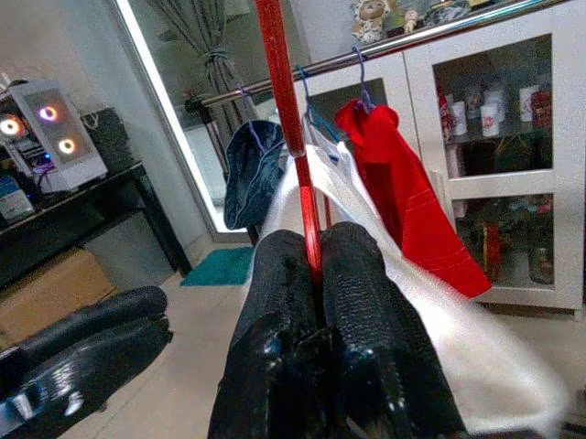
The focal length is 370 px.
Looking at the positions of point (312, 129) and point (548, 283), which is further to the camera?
point (548, 283)

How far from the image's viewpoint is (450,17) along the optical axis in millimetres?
1025

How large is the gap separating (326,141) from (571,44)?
1.911 ft

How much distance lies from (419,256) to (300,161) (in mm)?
468

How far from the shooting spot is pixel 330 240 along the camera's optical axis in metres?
0.09

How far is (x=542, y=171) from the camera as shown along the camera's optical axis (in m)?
0.88

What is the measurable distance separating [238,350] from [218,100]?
0.76 m

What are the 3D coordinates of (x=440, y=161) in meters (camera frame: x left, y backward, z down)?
(-0.375, -0.939, -0.141)

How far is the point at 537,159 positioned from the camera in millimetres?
890

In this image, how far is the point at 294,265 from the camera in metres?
0.08

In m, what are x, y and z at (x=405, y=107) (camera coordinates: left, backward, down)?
(-0.279, -0.921, -0.273)

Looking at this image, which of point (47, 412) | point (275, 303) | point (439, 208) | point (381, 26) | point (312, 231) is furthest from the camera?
point (381, 26)

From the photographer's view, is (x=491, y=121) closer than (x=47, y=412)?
No

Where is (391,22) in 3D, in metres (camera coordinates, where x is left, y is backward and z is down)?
(-0.296, -1.111, -0.587)

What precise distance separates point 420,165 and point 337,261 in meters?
0.46

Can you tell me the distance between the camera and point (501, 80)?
0.86 meters

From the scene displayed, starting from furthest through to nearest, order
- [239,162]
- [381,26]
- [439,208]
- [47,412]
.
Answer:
[381,26], [239,162], [439,208], [47,412]

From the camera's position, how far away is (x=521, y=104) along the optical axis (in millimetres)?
862

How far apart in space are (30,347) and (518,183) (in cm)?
102.1

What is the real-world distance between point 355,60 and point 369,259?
0.54 m

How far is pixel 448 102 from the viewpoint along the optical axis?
0.92 metres

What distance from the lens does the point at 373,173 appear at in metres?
0.55

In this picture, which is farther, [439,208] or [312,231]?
[439,208]
